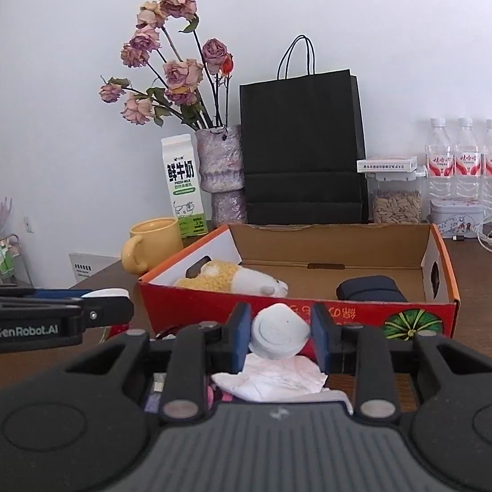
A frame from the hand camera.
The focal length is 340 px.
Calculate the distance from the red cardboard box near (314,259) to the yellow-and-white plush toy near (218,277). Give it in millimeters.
180 mm
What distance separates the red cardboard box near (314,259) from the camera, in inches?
20.6 in
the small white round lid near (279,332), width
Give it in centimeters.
2.1 cm
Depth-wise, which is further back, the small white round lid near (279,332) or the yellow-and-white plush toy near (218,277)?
the yellow-and-white plush toy
